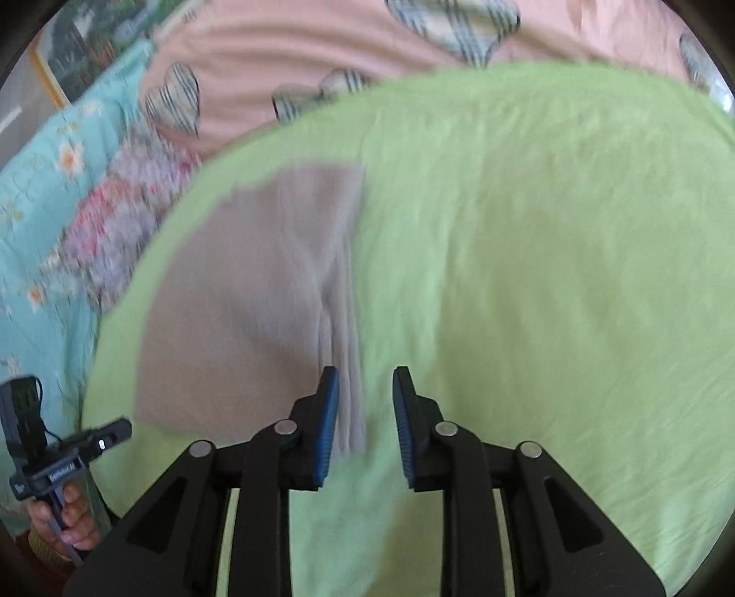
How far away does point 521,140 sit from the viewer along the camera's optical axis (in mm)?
241

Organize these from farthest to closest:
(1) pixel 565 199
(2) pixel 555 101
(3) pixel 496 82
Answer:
(3) pixel 496 82 > (2) pixel 555 101 > (1) pixel 565 199

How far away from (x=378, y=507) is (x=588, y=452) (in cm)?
11.9

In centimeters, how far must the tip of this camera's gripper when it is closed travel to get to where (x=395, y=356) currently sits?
6.3

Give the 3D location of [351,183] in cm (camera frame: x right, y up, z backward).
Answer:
(-1.2, 10.5, -23.1)

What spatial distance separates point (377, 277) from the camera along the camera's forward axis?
0.225 meters

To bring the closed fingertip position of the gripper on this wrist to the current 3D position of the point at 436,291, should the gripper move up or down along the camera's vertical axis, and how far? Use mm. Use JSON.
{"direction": "up", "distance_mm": 45}

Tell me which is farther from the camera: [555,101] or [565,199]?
[555,101]

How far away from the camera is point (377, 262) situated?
0.234 meters

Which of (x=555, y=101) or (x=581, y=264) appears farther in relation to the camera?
(x=555, y=101)

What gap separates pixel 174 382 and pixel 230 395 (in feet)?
0.230

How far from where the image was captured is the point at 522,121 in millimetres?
248

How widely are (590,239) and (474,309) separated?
0.109 metres

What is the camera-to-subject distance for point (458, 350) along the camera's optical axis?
0.569ft

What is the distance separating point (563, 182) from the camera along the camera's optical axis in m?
0.193

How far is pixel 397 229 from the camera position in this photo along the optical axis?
0.248 metres

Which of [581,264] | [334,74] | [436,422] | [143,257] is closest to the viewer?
[436,422]

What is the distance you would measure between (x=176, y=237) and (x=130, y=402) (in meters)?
0.309

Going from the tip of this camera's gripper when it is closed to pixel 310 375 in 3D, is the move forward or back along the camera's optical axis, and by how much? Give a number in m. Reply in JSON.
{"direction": "forward", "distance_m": 0.027}

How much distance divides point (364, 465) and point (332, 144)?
38.2cm

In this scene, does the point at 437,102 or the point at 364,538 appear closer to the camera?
the point at 364,538

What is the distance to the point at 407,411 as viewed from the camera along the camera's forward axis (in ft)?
0.291

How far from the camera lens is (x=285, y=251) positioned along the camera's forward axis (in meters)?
0.202

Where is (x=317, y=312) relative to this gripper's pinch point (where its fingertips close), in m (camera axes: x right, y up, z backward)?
(-0.029, 0.031, -0.037)

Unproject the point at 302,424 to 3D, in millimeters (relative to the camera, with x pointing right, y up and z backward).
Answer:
(-20, -38, -83)

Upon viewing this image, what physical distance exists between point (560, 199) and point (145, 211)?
0.745m

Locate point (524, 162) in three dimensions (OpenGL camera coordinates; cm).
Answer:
(16.1, 14.3, -22.7)
